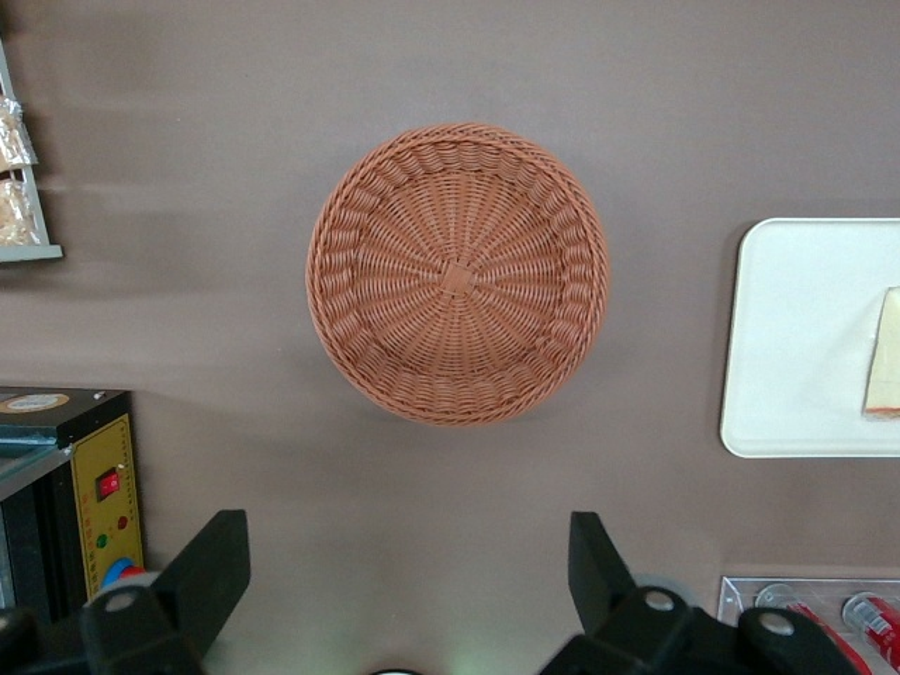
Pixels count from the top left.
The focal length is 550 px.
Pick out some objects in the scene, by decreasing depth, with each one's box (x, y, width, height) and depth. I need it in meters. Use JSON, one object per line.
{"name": "white rectangular tray", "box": [720, 218, 180, 239], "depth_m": 0.583}
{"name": "round wicker basket", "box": [307, 124, 302, 301], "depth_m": 0.566}
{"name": "gray rack", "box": [0, 38, 63, 225], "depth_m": 0.551}
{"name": "plastic wrapped bread", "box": [0, 180, 41, 66], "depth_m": 0.532}
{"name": "black yellow toaster machine", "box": [0, 387, 143, 236], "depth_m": 0.518}

